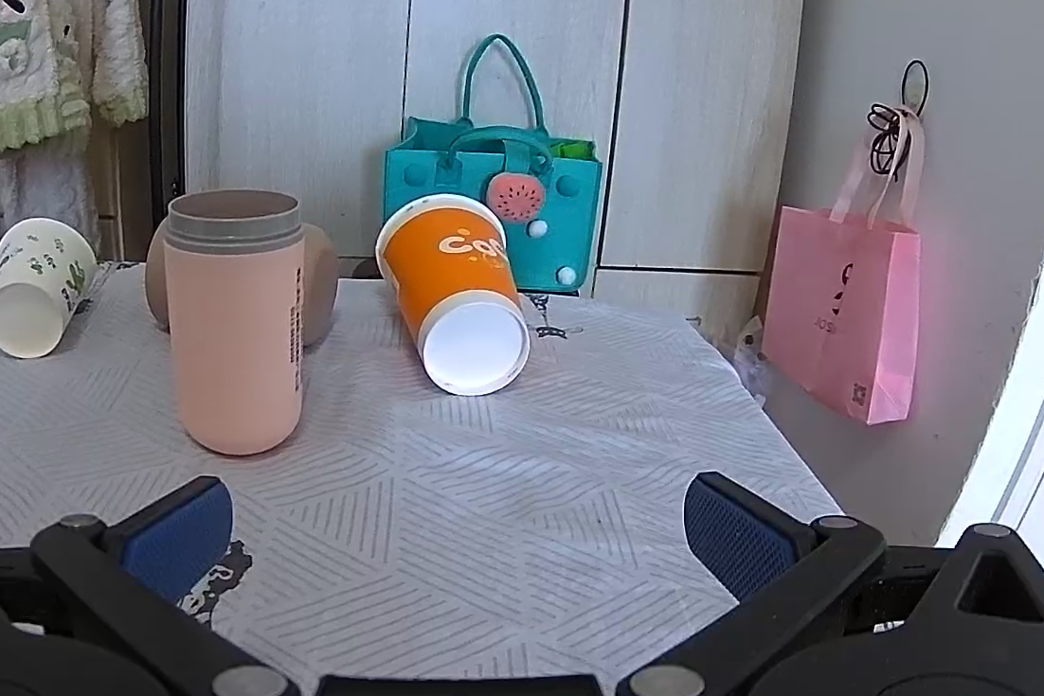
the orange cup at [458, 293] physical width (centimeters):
6.8
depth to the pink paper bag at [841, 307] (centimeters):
88.2
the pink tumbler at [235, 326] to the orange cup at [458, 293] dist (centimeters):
13.3
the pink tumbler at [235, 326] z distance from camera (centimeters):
27.7
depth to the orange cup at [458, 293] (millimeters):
373
